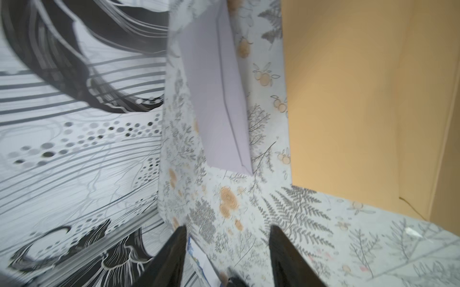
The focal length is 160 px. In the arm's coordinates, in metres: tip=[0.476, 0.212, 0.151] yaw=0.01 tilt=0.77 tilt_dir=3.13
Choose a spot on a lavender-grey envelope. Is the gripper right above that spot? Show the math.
Lavender-grey envelope: pixel (218, 99)
Going straight down, the gripper lands at: (310, 154)
Gap right in the picture: about -0.141 m
Gap up in the picture: about 0.037 m
Picture right, in the arm's axes = (cos(yaw), sin(yaw)) = (cos(0.01), sin(0.01)) = (1.000, 0.010)
Picture up, in the arm's axes = (-sin(yaw), cos(yaw)) = (-0.010, 1.000)
Move = gap right * picture right + gap up * picture up = -0.141 * (1.000, 0.010) + 0.037 * (-0.010, 1.000) = (-0.141, 0.036) m
Target = tip + move = (0.476, 0.212) + (-0.141, 0.036) = (0.335, 0.248) m
Length of the move = sqrt((-0.141)^2 + 0.036^2) = 0.146 m
Lined up (within 0.02 m)? 0.146 >= 0.02, so no
